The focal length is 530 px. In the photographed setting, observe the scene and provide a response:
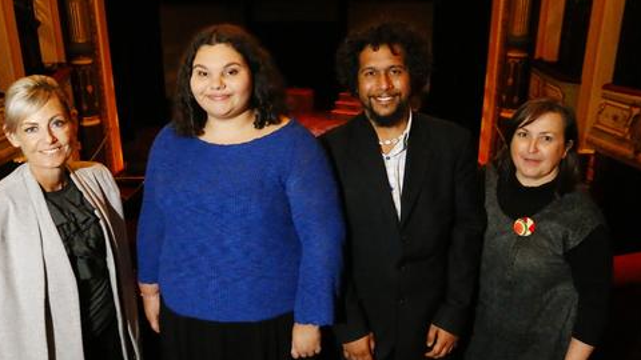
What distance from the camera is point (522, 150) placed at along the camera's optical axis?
1.34m

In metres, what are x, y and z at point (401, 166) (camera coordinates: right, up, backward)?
(0.22, 0.04, -1.43)

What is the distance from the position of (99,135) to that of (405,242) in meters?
6.73

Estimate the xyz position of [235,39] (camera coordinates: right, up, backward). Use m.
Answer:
(-0.20, 0.33, -1.21)

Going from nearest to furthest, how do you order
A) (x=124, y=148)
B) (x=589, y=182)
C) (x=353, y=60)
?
(x=353, y=60), (x=589, y=182), (x=124, y=148)

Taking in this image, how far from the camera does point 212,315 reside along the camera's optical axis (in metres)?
1.32

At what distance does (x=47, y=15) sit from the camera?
6818 millimetres

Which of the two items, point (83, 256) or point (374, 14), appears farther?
point (374, 14)

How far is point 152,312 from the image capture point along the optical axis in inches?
59.3

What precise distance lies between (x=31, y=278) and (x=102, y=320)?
0.88 ft

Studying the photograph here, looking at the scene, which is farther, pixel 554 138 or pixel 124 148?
pixel 124 148

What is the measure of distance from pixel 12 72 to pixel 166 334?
558 centimetres

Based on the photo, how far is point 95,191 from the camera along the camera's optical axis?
1.40 m

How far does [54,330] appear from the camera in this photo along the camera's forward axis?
50.7 inches

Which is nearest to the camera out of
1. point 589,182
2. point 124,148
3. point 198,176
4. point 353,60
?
point 198,176

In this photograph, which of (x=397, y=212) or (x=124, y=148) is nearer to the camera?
(x=397, y=212)

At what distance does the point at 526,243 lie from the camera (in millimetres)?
1351

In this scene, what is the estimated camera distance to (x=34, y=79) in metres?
1.22

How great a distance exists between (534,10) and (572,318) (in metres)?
7.03

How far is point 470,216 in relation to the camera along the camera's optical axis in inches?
55.4

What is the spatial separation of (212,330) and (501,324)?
775mm

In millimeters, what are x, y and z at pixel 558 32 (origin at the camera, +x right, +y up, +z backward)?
(3181, 1975, -7254)

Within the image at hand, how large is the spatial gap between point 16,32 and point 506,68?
20.3 ft
